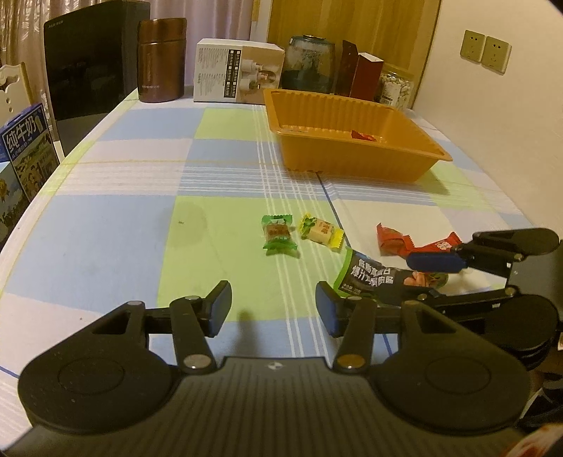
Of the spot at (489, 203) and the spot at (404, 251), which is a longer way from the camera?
the spot at (489, 203)
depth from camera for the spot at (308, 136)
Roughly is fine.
29 cm
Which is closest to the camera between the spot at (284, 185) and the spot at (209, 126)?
the spot at (284, 185)
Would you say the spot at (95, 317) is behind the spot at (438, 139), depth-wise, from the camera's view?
no
